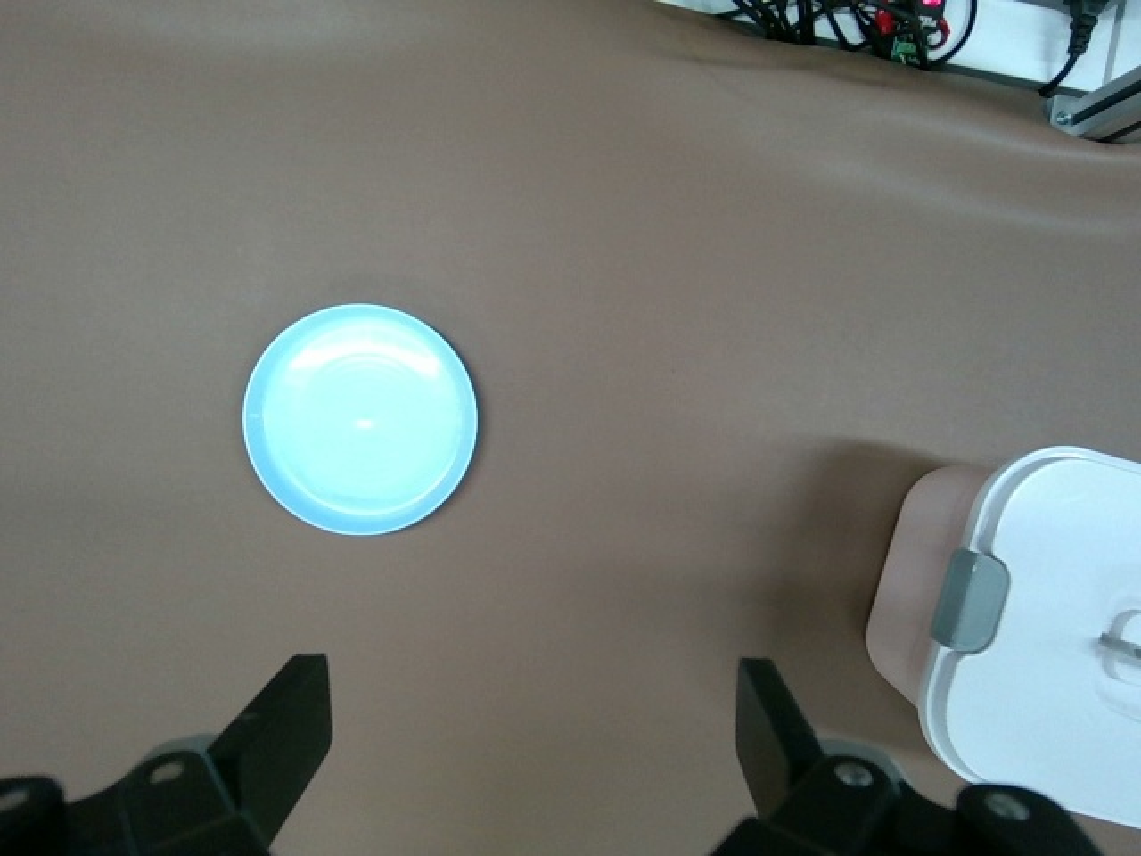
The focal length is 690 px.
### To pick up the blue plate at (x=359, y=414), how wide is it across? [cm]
18.6 centimetres.

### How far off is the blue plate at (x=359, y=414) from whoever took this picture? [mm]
563 millimetres.

